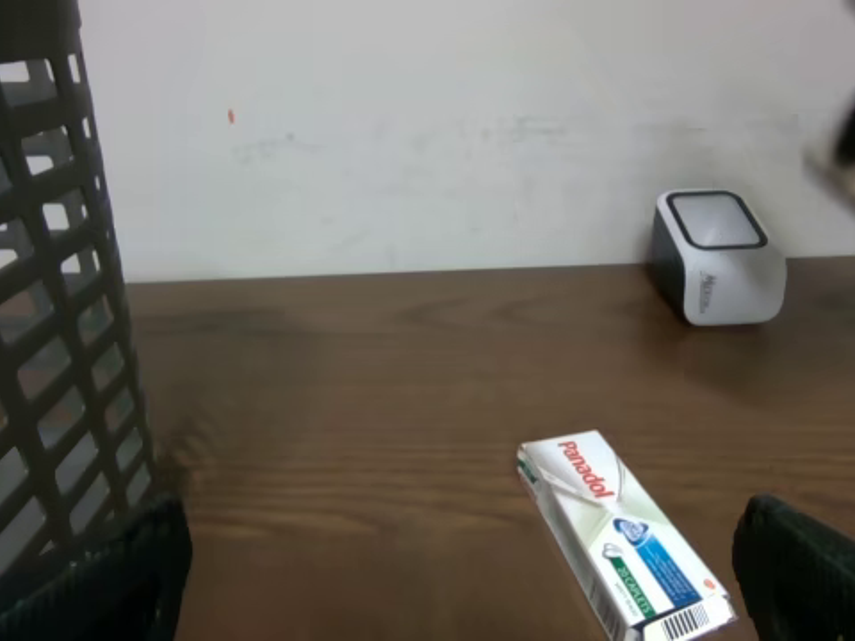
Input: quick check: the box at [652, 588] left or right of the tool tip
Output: Right.
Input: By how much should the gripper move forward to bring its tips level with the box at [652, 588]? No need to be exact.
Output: Approximately 4 in.
